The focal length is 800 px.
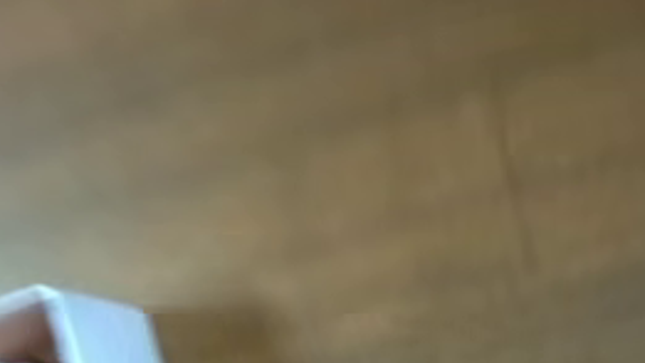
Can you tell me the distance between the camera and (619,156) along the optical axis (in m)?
0.382

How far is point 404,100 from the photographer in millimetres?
413

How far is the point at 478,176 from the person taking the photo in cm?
39.3

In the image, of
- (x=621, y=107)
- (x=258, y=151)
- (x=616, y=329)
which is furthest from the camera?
(x=258, y=151)

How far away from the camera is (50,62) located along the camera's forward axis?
1.516ft

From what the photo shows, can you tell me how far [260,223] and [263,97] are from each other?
6.7cm

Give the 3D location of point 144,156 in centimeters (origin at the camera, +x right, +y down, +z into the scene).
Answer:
(-9.3, -1.2, 43.4)

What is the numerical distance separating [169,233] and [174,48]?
10.2 cm

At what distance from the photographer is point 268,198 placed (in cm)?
41.3

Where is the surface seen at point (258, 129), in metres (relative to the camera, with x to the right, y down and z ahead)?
(-0.033, -0.026, 0.425)

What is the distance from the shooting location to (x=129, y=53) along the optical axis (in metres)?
0.453

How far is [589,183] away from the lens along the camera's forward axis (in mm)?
381

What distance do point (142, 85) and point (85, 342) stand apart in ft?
0.542

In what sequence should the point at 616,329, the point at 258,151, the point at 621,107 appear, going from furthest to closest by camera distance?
the point at 258,151
the point at 621,107
the point at 616,329

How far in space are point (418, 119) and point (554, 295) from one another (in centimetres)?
11.1

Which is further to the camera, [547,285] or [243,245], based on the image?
[243,245]

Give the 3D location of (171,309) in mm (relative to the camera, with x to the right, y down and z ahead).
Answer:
(-76, 65, 406)

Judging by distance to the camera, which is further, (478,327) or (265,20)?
(265,20)

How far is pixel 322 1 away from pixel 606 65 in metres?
0.150

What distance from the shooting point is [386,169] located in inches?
15.91

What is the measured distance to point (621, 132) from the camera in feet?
1.264

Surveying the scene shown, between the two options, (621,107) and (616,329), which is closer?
(616,329)

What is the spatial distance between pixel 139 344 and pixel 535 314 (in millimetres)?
188
